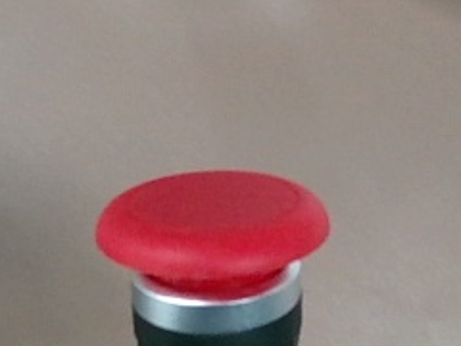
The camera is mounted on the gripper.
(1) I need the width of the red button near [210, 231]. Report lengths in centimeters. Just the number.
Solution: 4.0
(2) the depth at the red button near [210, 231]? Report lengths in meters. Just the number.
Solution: 0.124
